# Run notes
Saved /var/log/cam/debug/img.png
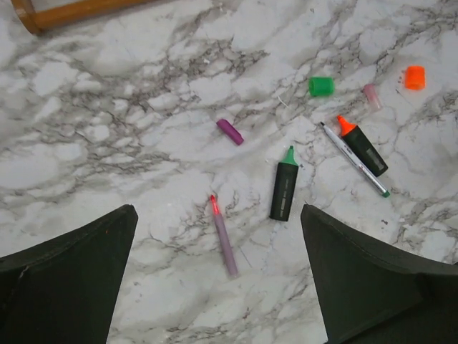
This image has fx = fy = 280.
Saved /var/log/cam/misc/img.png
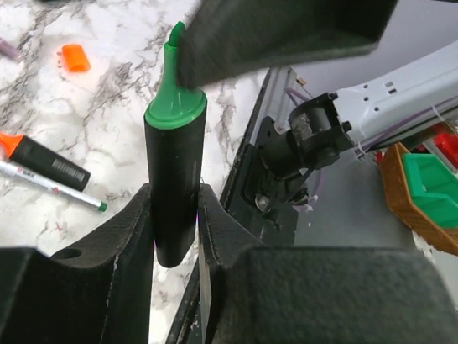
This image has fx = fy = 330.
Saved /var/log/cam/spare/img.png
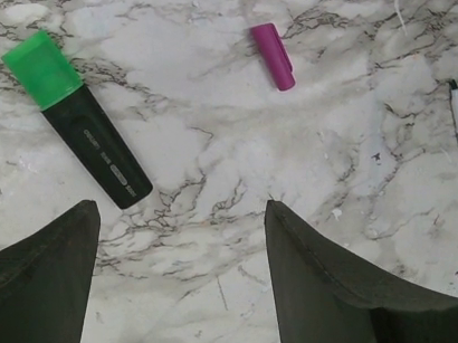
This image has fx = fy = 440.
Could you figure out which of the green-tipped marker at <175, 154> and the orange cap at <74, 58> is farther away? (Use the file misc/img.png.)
My answer is the orange cap.
